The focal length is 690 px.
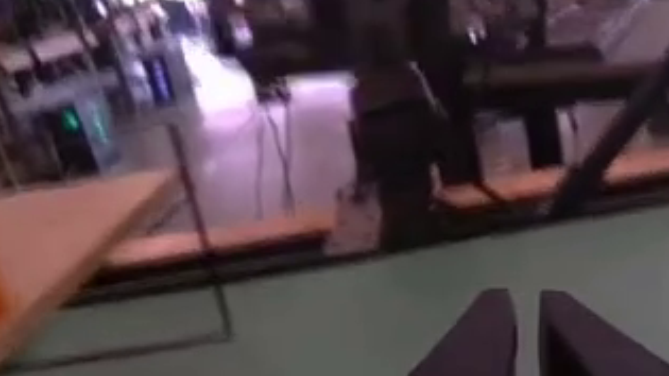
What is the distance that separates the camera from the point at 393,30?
0.364 m

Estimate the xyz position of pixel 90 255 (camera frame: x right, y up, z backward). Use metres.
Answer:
(-0.136, -0.039, -0.422)

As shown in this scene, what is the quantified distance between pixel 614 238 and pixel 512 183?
0.545ft

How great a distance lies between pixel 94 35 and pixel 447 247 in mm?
4665

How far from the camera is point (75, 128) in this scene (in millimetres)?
4856

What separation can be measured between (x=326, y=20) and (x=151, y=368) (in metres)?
0.333

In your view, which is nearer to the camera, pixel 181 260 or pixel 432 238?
pixel 432 238

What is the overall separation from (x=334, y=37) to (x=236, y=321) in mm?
313

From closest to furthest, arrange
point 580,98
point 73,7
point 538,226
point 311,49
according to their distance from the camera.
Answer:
1. point 311,49
2. point 538,226
3. point 580,98
4. point 73,7

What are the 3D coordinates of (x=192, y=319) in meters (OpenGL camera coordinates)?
(-0.120, -0.115, -0.627)

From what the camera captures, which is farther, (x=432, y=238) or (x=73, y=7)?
(x=73, y=7)

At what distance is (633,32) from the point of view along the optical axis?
107.5 centimetres

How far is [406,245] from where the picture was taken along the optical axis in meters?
0.647

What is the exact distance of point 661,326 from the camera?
44.4cm

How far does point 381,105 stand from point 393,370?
239 millimetres

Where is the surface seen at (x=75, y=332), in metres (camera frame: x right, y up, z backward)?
(-0.227, -0.130, -0.663)

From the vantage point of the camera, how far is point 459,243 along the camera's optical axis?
639mm

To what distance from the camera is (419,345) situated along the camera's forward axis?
1.646 feet

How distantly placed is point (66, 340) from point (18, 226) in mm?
191

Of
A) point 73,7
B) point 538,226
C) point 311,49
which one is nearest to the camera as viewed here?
point 311,49

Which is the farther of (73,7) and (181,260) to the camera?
(73,7)

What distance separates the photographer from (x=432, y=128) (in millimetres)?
620

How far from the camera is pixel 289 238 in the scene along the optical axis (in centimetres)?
71.6
